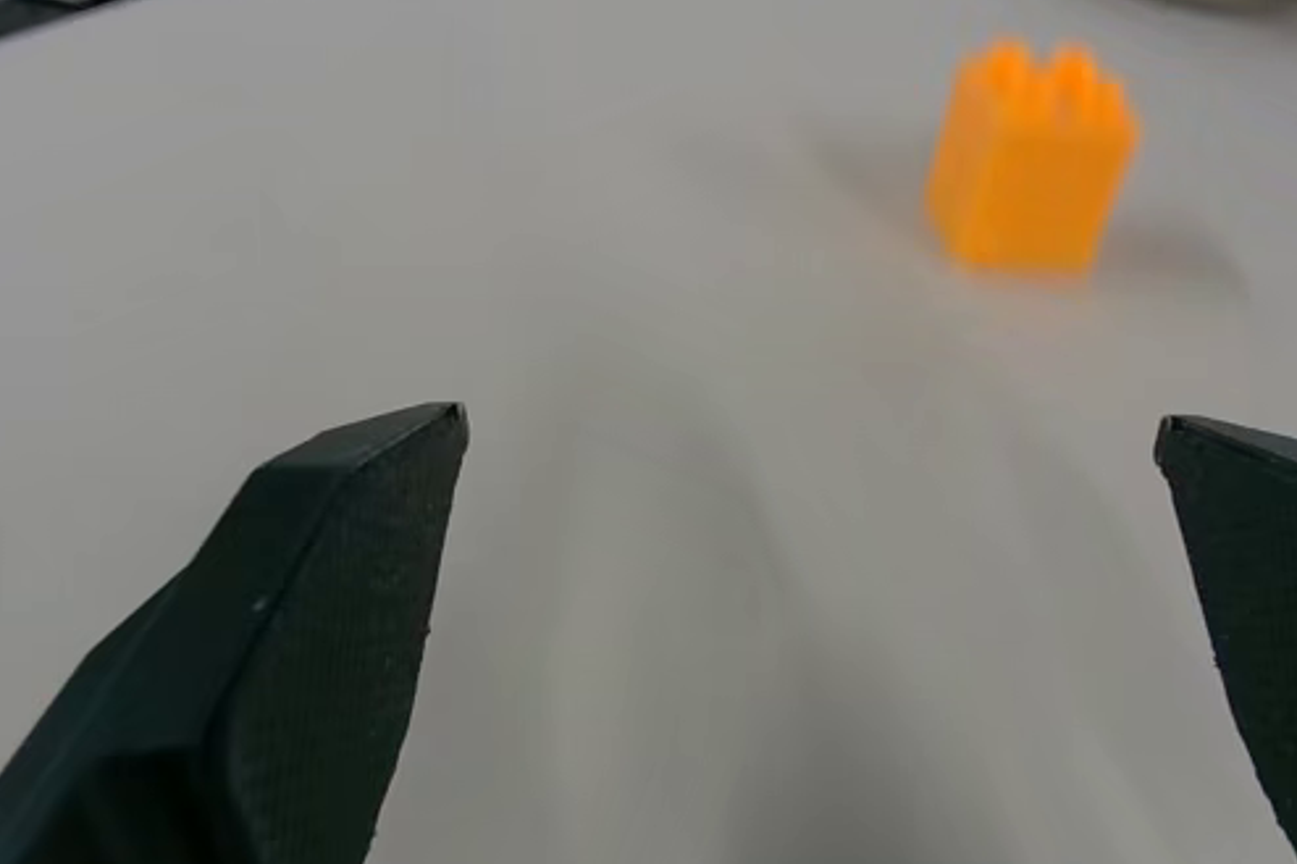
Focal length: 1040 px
Operator: What's the grasp width for the orange-yellow cube (millimeters)?
Robot: About 46 mm
Operator: The orange-yellow cube — depth (millimeters)?
Robot: About 226 mm
